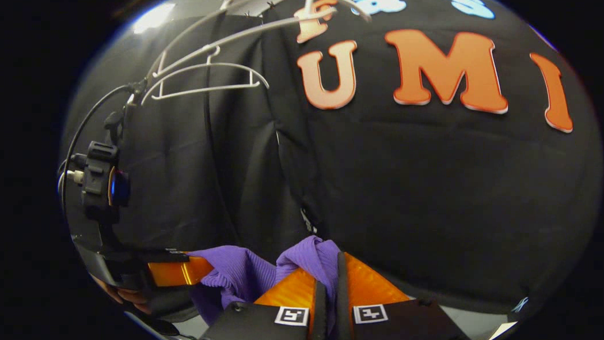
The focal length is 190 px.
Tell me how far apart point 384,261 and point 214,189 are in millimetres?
974

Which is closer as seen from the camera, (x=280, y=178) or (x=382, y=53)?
(x=382, y=53)

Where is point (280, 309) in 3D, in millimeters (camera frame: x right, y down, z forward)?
(-13, 72, 62)

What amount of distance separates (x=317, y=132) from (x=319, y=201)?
1.412ft

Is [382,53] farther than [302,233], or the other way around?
[302,233]

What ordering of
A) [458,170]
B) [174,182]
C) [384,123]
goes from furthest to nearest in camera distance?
[174,182] > [384,123] > [458,170]

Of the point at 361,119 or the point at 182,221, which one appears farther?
the point at 182,221

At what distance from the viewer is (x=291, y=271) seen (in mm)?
118

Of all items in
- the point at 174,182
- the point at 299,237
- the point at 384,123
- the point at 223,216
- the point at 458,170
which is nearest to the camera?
the point at 458,170

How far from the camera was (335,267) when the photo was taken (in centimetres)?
11.1

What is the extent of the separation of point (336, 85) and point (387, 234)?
2.490 feet

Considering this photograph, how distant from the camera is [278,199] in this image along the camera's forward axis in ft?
3.60

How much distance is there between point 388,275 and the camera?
0.71m

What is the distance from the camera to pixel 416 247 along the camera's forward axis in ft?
1.95

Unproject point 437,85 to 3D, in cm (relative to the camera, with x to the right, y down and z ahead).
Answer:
(38.7, -29.6, 38.7)

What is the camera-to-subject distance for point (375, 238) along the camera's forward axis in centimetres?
75.0

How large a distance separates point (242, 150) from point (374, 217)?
78.4cm

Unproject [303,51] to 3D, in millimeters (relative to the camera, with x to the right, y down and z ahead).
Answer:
(-20, -675, 750)

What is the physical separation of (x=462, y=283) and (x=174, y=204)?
1.45 m

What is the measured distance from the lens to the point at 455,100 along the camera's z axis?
364mm

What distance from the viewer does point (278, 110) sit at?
1.01 meters

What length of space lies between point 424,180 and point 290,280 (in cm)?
60.2

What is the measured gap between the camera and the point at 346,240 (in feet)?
2.98
